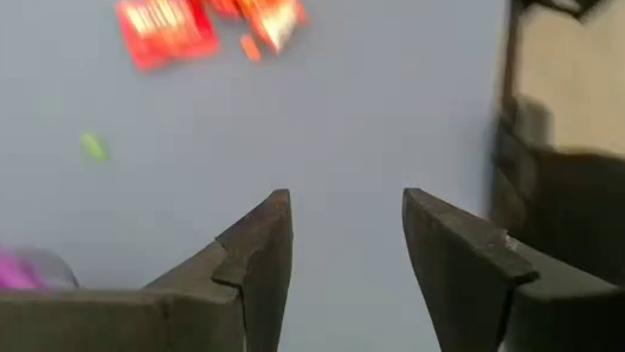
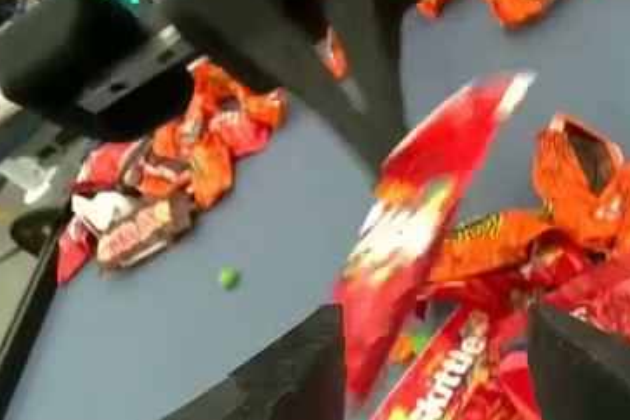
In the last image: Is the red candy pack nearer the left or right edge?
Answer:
right
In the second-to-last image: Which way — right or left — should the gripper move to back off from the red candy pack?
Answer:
right
